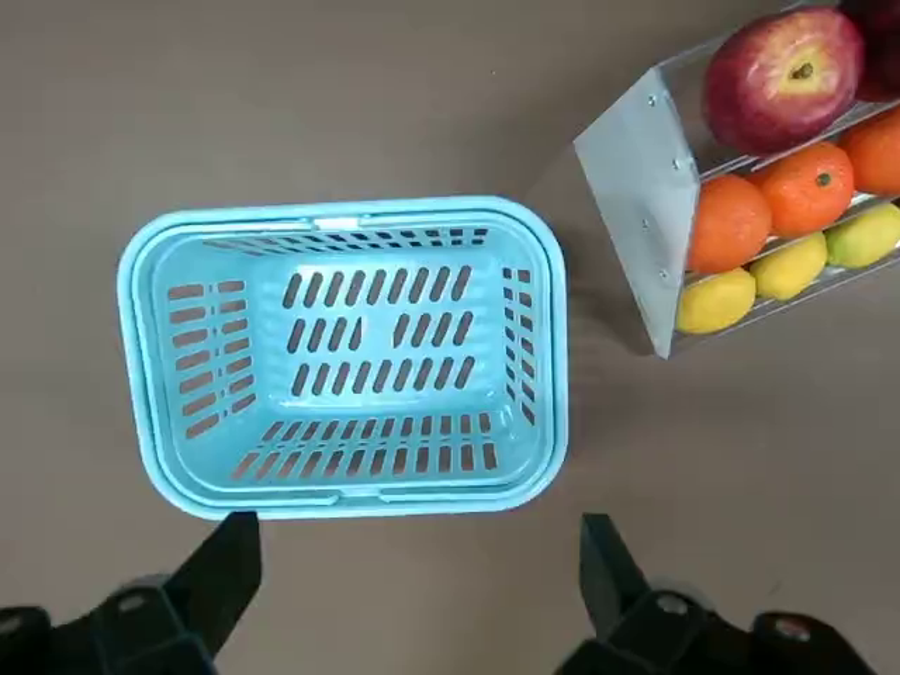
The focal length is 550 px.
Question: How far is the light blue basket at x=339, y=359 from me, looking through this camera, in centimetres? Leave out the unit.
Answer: 57.8

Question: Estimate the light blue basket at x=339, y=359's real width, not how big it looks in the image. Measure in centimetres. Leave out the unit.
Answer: 22.9

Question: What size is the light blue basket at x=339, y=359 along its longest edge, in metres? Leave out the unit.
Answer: 0.320

